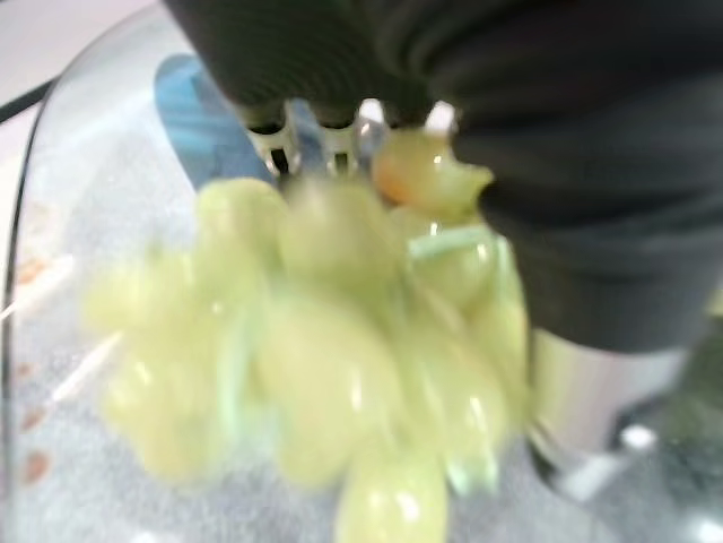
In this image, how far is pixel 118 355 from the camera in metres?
0.121

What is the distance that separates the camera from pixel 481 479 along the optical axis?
0.102m

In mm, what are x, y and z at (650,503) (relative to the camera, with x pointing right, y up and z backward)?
(98, -74, -124)

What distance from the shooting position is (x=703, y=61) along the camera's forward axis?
0.117 ft

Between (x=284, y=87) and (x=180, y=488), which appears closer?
(x=284, y=87)

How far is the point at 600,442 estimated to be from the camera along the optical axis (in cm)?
7.9

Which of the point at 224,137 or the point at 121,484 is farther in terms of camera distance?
the point at 224,137

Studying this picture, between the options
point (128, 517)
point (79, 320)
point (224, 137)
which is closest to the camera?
point (128, 517)

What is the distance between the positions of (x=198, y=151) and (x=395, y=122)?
0.555 ft

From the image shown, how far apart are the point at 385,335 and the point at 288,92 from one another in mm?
67

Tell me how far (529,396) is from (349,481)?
52mm

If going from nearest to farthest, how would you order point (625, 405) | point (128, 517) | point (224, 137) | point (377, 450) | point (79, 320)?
point (625, 405) → point (377, 450) → point (128, 517) → point (79, 320) → point (224, 137)

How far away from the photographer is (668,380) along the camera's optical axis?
0.067 meters

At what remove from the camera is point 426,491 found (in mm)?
94

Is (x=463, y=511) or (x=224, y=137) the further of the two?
(x=224, y=137)

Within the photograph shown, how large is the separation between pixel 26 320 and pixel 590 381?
20.0 centimetres

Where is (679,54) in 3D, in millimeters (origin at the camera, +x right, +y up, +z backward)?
(32, 24, -36)

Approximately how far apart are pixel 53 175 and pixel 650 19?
25.6 centimetres

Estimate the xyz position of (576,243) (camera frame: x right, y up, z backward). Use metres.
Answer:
(0.031, 0.007, -0.053)

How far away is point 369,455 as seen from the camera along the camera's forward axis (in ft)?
0.309

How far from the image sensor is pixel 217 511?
4.88 inches

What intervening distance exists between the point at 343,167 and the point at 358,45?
6.7 cm

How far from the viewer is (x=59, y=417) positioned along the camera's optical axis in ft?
0.421
